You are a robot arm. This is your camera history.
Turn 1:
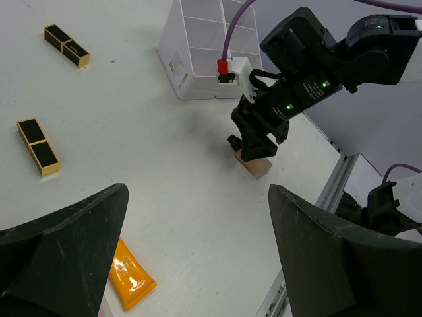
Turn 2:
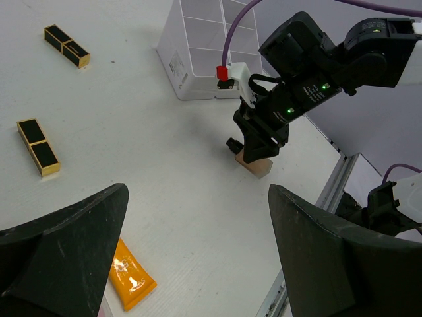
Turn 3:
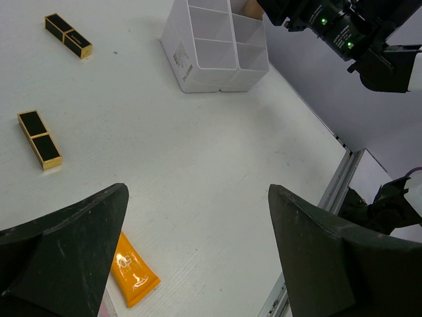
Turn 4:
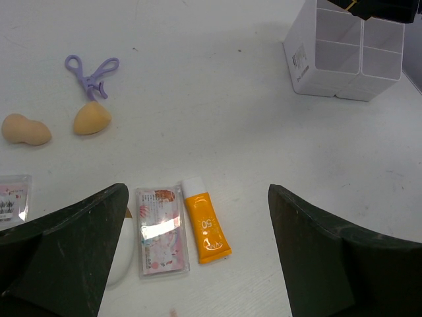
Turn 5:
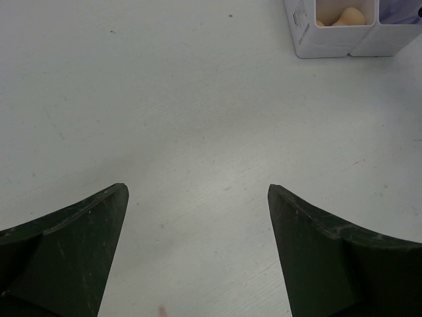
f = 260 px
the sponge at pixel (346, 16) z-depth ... 39.0 centimeters
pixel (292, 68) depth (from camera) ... 43.2 centimeters
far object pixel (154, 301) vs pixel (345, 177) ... pixel (345, 177)
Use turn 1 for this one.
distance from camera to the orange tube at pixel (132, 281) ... 31.3 centimeters
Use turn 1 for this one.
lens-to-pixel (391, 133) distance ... 67.9 centimeters
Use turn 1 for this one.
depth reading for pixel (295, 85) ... 35.8 centimeters
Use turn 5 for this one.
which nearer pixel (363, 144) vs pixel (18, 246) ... pixel (18, 246)
